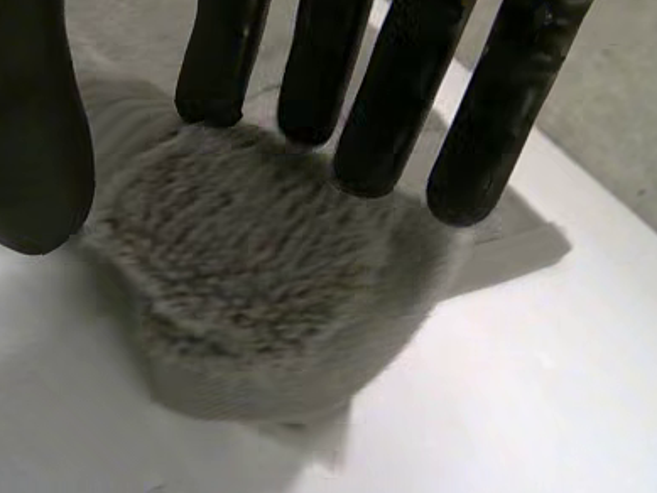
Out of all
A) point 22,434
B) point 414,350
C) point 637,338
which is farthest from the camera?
point 637,338

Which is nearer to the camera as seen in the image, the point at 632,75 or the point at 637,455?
the point at 637,455

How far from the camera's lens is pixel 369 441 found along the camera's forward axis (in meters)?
0.334

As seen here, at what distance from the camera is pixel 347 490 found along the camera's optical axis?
313 mm

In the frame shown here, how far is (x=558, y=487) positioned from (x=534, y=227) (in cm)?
20.6

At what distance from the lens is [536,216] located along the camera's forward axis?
0.533 meters

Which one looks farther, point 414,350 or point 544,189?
point 544,189

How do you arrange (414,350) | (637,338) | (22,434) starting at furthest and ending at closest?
(637,338) → (414,350) → (22,434)

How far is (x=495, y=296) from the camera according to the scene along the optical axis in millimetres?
450

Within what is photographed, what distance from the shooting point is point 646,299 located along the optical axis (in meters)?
0.542

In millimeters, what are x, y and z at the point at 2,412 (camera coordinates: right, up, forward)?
(-127, -65, 248)

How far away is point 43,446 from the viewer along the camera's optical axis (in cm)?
25.0

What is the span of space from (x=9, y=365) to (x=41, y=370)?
13 millimetres

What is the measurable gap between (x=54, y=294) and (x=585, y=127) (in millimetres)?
500

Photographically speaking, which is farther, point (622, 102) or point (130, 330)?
point (622, 102)

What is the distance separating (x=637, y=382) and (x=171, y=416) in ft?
1.095

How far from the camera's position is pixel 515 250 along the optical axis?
1.618ft

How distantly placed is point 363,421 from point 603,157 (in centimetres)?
39.7

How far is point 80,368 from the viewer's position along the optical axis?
0.274 meters

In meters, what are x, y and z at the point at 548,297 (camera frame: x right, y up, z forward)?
(0.150, -0.035, 0.479)

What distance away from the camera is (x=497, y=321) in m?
0.437

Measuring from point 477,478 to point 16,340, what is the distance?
0.784 ft

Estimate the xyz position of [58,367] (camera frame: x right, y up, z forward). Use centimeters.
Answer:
(-11.3, -5.1, 26.9)
